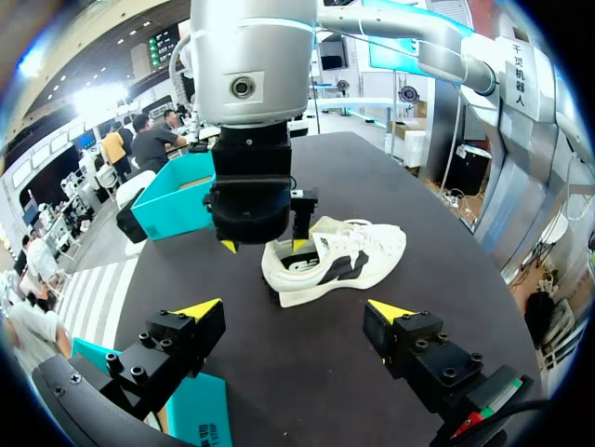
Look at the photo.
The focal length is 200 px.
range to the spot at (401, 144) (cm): 182.9
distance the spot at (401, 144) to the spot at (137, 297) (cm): 243.6
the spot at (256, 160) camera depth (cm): 15.7
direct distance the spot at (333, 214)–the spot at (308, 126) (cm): 333.7
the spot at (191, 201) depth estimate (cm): 46.9
